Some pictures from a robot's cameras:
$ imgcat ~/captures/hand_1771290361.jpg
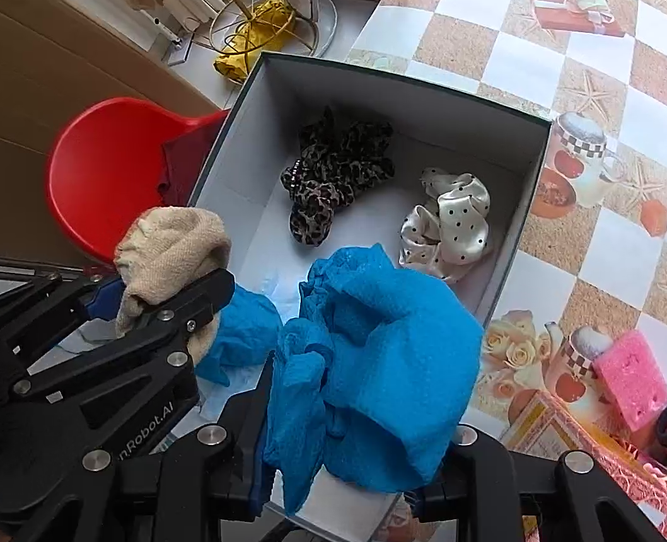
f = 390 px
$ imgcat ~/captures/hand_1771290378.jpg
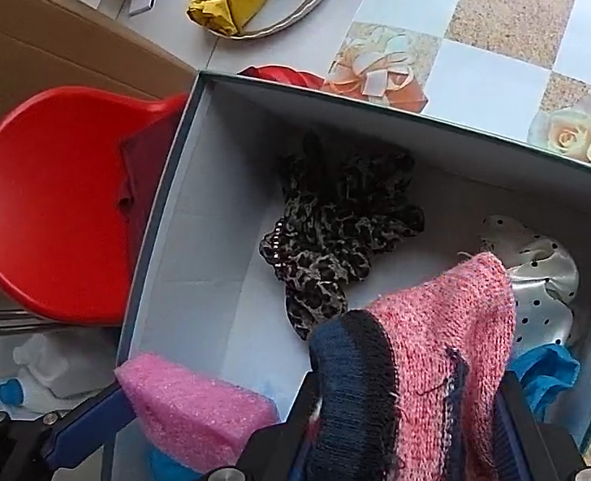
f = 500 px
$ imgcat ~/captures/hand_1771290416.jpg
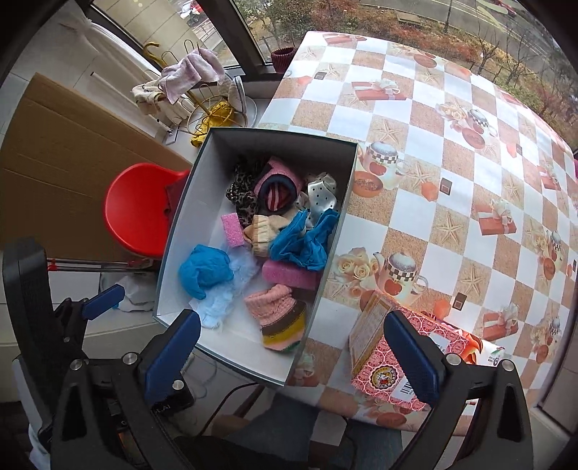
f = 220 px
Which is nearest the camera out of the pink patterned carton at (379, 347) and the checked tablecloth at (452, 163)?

the pink patterned carton

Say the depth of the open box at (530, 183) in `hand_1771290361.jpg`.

roughly 200 mm

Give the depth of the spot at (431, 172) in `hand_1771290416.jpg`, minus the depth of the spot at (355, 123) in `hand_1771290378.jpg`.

65 mm

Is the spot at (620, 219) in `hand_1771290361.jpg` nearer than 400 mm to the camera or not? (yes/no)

yes

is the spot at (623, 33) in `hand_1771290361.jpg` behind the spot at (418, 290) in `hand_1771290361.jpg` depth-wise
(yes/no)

yes

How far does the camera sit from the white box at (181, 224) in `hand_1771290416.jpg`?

roughly 276 mm

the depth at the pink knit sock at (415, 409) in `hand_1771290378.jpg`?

roughly 90 mm

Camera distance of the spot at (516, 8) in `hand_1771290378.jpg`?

roughly 247 mm

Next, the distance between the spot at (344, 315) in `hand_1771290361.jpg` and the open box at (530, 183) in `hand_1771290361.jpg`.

roughly 163 mm

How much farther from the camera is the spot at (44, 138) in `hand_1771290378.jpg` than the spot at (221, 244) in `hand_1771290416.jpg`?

248 mm

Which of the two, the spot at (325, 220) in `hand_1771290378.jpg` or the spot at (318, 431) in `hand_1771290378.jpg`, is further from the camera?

the spot at (325, 220) in `hand_1771290378.jpg`

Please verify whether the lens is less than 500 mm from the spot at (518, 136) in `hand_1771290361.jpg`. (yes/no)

yes

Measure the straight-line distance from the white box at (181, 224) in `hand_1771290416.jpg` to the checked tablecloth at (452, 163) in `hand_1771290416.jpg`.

roughly 424 mm

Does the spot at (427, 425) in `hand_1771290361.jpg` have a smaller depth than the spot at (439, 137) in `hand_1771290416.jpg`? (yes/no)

yes

